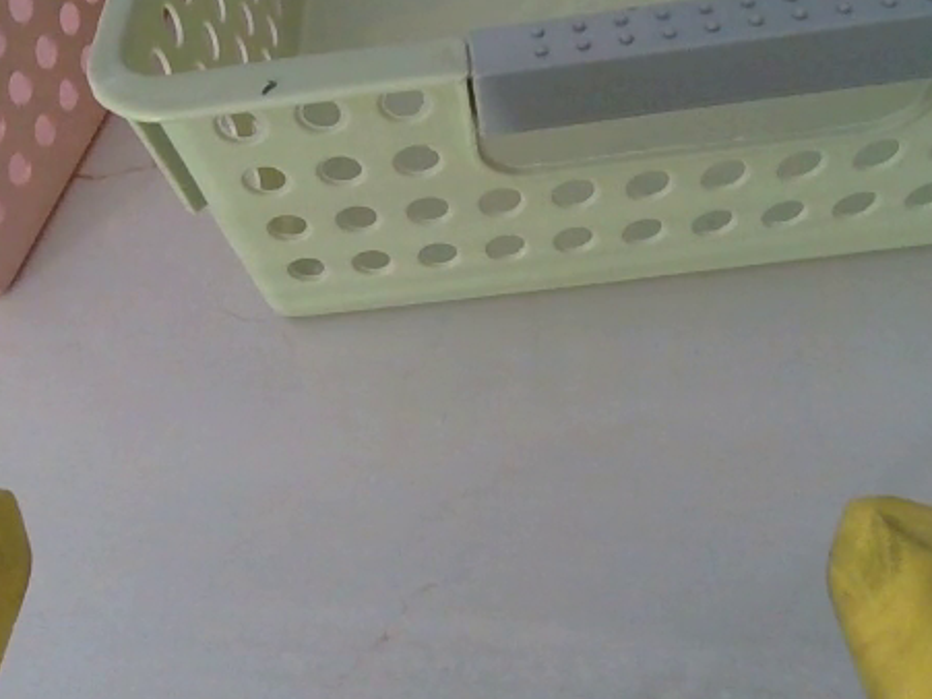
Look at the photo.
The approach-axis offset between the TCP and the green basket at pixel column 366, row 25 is 19.9 cm.
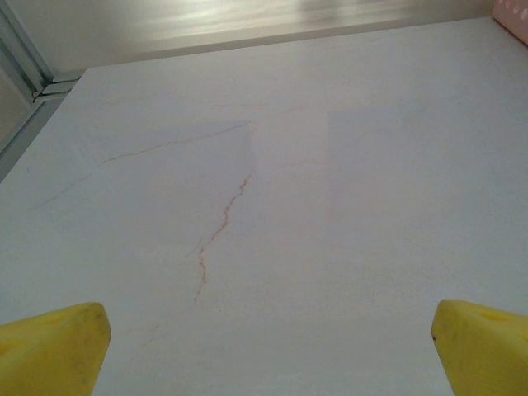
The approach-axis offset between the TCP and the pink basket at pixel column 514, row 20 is 28.4 cm.
